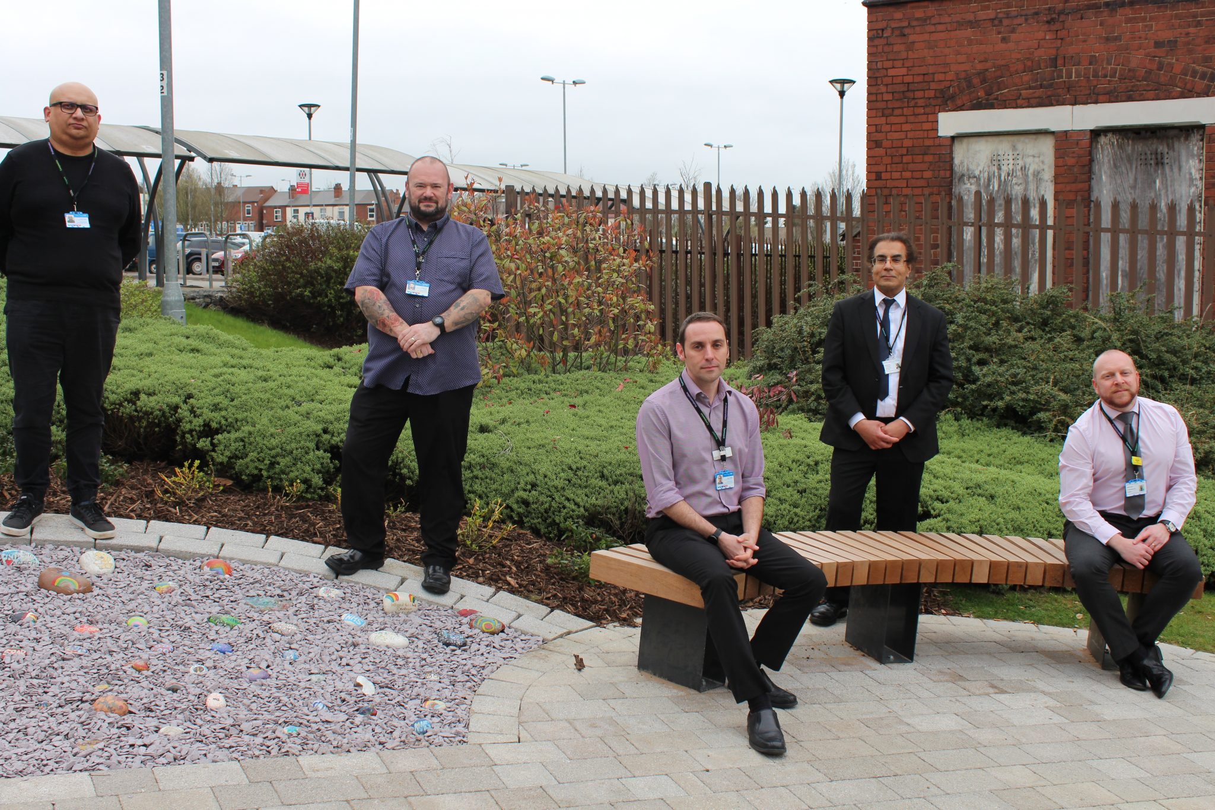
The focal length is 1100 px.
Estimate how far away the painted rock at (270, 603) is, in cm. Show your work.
Edges: (247, 603), (289, 603)
True span ≈ 18.2 cm
Span in the image = 289 - 247 = 42 px
Distance = focal length * true span / span in the image = 1100 * 18.2 / 42 = 476.7 cm
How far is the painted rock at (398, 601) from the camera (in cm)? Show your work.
Edges: (383, 604), (417, 602)
True span ≈ 15.3 cm
Span in the image = sqrt((417 - 383)^2 + (604 - 602)^2) = 34 px
Distance = focal length * true span / span in the image = 1100 * 15.3 / 34 = 495.0 cm
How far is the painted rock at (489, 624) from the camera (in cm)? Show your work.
Edges: (469, 619), (504, 629)
True span ≈ 16.0 cm
Span in the image = sqrt((504 - 469)^2 + (629 - 619)^2) = 36 px
Distance = focal length * true span / span in the image = 1100 * 16.0 / 36 = 488.9 cm
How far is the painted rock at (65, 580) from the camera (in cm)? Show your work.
Edges: (39, 575), (92, 590)
True span ≈ 23.2 cm
Span in the image = sqrt((92 - 39)^2 + (590 - 575)^2) = 55 px
Distance = focal length * true span / span in the image = 1100 * 23.2 / 55 = 464.0 cm
